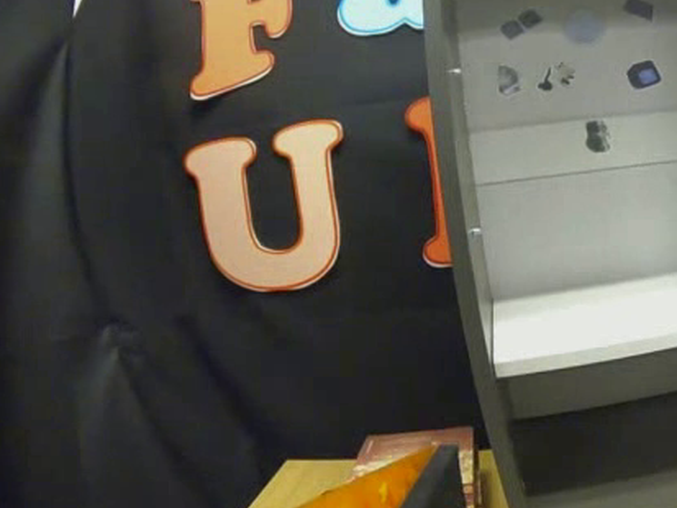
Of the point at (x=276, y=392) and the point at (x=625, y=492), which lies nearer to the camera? the point at (x=625, y=492)
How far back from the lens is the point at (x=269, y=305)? about 39 inches
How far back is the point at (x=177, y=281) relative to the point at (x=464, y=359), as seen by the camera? about 7 inches
